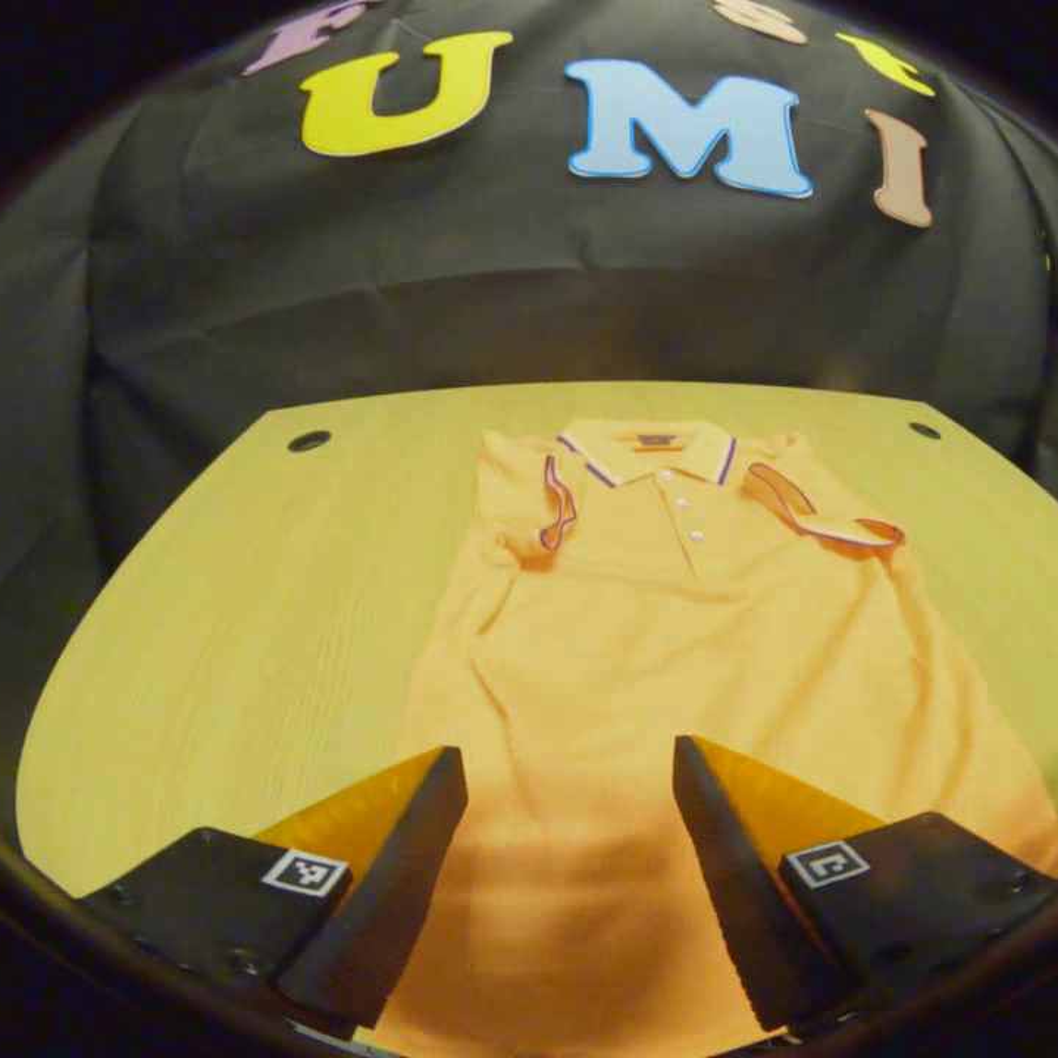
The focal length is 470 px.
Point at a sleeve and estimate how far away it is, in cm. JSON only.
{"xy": [522, 501], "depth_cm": 37.4}
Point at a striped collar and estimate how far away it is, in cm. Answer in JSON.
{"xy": [606, 438], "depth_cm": 46.6}
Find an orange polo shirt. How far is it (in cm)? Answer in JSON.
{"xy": [685, 597], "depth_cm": 29.1}
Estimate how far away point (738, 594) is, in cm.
29.1
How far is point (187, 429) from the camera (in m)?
0.667
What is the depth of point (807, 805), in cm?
8.9
